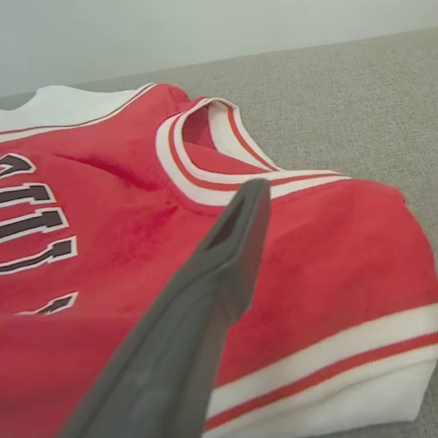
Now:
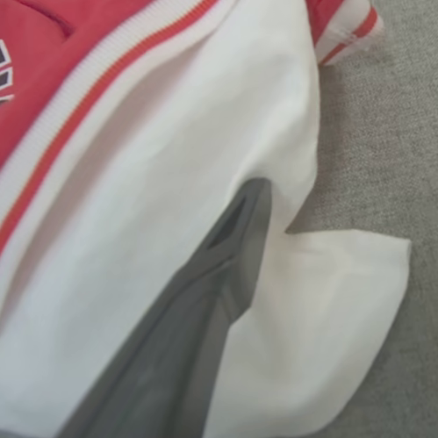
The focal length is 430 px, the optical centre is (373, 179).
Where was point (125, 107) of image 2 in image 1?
hidden
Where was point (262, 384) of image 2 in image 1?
out of view
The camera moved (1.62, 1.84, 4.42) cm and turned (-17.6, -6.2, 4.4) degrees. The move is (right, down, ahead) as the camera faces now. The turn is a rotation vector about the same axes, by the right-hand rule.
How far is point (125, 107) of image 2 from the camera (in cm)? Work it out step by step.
Same point in image 1: hidden, so can't triangulate
Depth by eye ≈ 10.8 cm
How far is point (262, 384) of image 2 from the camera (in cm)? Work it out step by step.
Same point in image 1: out of view, so can't triangulate
Depth by eye ≈ 9.7 cm
